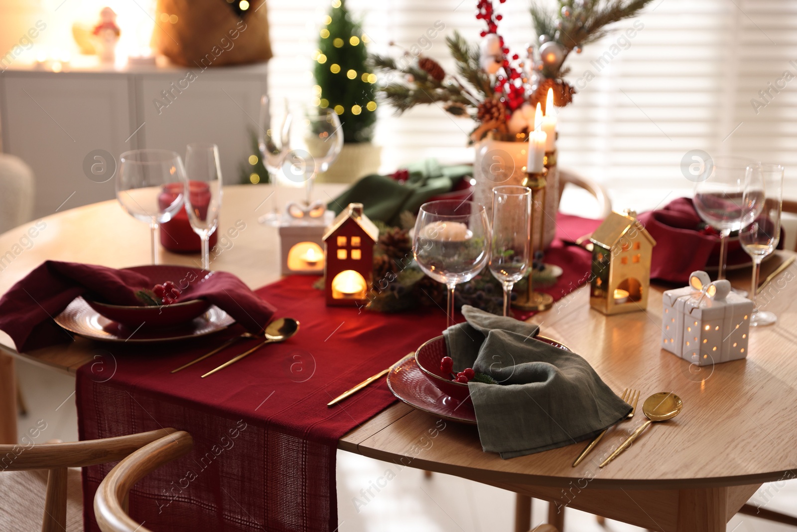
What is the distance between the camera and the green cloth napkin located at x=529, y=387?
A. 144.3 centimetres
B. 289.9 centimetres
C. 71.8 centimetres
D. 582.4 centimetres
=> A
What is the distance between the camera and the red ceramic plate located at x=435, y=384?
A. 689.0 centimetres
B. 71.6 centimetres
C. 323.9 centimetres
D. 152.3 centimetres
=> D
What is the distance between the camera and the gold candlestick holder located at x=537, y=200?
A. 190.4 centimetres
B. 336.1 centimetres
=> A
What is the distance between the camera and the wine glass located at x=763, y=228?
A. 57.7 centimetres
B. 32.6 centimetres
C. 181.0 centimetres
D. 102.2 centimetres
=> C
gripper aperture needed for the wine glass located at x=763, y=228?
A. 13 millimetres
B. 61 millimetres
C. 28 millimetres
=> B
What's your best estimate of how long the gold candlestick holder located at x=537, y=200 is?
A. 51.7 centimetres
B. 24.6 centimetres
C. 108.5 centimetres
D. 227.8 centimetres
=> B
